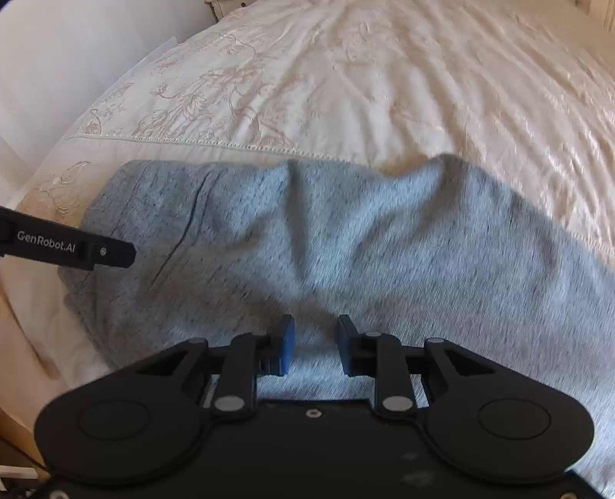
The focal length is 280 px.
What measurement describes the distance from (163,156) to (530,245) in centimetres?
33.9

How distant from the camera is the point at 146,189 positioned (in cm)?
20.4

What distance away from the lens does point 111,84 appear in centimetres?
82.9

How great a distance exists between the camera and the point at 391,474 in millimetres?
36

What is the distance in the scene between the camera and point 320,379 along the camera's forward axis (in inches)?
5.40

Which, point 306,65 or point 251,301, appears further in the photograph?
point 306,65

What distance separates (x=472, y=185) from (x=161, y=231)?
0.745 ft

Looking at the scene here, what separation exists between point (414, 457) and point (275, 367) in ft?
0.202

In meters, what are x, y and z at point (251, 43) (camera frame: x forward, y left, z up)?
(0.361, 0.102, 0.338)

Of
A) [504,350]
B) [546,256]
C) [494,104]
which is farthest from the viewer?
[494,104]

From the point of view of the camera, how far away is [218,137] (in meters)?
0.257

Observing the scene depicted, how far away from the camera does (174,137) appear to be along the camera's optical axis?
271 mm

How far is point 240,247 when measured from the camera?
17.6cm

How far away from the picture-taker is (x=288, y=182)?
0.627 ft

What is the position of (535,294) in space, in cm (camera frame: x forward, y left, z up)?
(14.0, -14.0, -2.7)

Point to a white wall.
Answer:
(57, 57)

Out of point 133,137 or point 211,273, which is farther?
point 133,137

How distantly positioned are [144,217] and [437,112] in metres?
0.285
